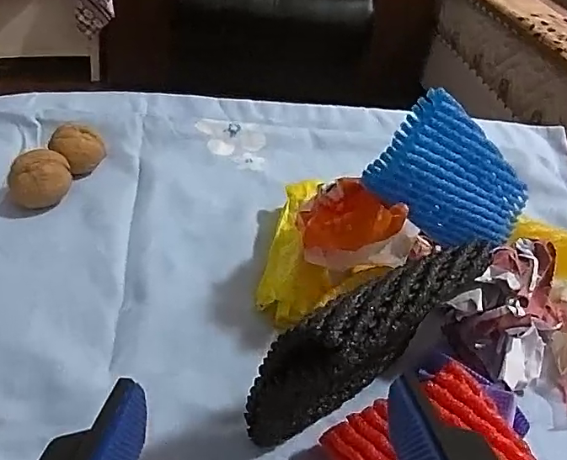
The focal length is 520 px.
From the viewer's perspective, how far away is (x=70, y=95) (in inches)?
14.17

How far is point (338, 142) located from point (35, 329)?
9.68 inches

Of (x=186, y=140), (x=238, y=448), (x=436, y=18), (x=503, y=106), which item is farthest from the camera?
(x=436, y=18)

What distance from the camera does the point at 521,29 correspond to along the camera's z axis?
96.6 centimetres

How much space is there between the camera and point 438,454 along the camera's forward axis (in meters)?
0.09

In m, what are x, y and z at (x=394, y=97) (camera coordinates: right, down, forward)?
(0.333, -0.400, 1.497)

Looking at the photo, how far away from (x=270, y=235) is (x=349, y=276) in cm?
6.8

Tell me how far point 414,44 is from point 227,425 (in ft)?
4.61

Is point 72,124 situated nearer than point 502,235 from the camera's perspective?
No

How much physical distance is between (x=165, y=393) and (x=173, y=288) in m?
0.06

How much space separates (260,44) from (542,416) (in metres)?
1.31

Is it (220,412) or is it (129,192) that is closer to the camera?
(220,412)

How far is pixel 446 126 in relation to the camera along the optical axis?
0.686 feet

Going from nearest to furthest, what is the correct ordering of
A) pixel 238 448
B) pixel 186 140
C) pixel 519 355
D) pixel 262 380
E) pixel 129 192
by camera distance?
pixel 262 380 → pixel 238 448 → pixel 519 355 → pixel 129 192 → pixel 186 140

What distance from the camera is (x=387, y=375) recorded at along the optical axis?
22.9cm

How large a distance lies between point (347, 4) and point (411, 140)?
1263 millimetres

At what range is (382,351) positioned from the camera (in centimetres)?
16.3

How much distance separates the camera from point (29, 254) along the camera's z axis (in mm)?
254

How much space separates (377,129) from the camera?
39.3 centimetres

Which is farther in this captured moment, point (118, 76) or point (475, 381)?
point (118, 76)

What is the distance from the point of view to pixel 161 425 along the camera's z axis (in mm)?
195

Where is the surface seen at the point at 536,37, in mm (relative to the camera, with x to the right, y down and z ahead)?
(513, -397, 915)

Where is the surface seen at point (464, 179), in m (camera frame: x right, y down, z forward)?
(0.081, -0.023, 0.223)
